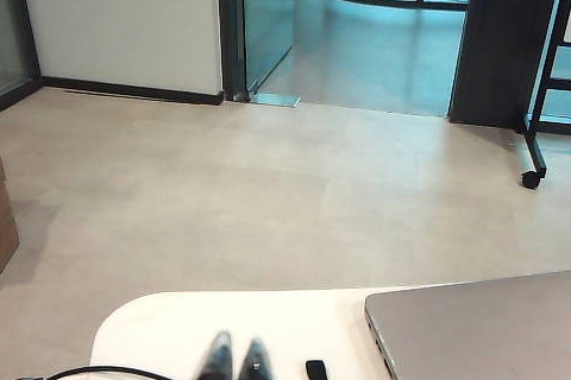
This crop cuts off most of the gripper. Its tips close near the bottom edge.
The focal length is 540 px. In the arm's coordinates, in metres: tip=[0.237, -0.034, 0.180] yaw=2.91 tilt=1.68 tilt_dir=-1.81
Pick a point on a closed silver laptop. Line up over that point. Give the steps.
Closed silver laptop: pixel (529, 339)
Where the gripper would land: below the picture
Gap right in the picture ~ 0.178 m
Gap up in the picture ~ 0.232 m
Picture right, in the arm's axes = (cos(yaw), sin(yaw)) = (cos(2.91), sin(2.91)) = (-0.973, 0.230)
Picture up, in the arm's axes = (-sin(yaw), cos(yaw)) = (-0.230, -0.973)
Move = gap right * picture right + gap up * picture up = 0.178 * (-0.973, 0.230) + 0.232 * (-0.230, -0.973) = (-0.227, -0.185) m
New position = tip + move = (0.237, -0.034) + (-0.227, -0.185) = (0.010, -0.219) m
Distance to move = sqrt((-0.227)**2 + (-0.185)**2) = 0.293 m
Lined up already (within 0.02 m)? 0.293 >= 0.02, so no
